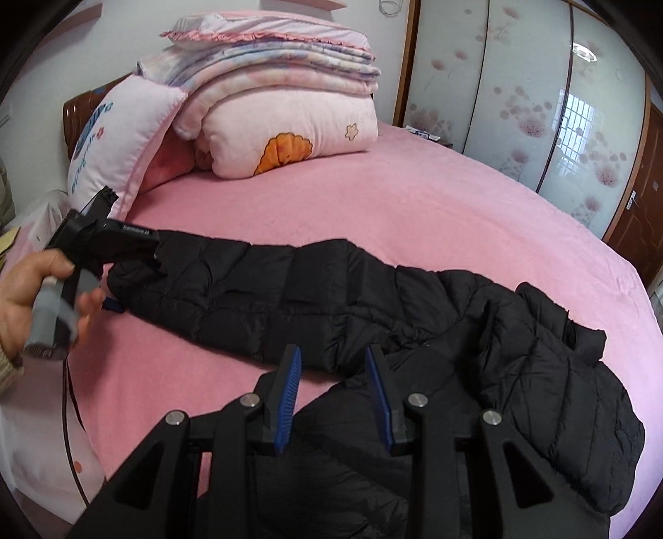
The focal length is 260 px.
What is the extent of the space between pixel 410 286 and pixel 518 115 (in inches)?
77.67

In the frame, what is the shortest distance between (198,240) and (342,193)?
13.33 inches

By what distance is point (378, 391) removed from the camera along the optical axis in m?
0.085

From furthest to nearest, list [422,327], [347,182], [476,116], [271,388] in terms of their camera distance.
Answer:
[476,116]
[347,182]
[422,327]
[271,388]

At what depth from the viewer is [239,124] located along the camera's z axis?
46.6 centimetres

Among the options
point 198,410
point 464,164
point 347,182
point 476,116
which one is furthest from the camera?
point 476,116

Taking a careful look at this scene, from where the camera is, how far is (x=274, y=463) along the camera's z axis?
0.154m

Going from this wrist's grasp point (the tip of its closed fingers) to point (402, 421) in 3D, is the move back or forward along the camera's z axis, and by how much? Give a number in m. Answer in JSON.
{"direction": "back", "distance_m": 0.059}

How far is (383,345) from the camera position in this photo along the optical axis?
234mm

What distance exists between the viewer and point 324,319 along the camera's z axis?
0.242m

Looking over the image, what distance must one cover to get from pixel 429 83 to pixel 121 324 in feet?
7.960

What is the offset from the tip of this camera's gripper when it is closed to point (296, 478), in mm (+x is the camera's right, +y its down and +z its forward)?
(-29, 105, 17)

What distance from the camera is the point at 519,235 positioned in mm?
531

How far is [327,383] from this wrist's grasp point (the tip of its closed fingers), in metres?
0.126

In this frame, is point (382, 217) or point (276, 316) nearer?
point (276, 316)

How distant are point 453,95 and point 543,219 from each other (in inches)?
59.42

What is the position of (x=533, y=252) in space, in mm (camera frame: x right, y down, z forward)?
(494, -83, 480)

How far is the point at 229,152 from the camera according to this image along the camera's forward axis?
49.8 cm

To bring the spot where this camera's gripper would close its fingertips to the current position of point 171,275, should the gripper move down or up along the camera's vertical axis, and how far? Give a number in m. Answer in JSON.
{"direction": "up", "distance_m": 0.050}

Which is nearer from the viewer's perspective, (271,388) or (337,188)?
(271,388)

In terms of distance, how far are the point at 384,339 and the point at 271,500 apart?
6.90 inches

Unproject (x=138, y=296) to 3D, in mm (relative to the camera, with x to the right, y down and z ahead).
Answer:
(-248, 13, 253)

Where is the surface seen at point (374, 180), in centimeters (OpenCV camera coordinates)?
(11.0, -28.0, 62.9)

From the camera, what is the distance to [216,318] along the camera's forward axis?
0.253m

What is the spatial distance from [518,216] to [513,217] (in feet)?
0.142

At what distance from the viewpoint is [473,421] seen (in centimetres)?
6.9

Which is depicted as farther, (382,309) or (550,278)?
(550,278)
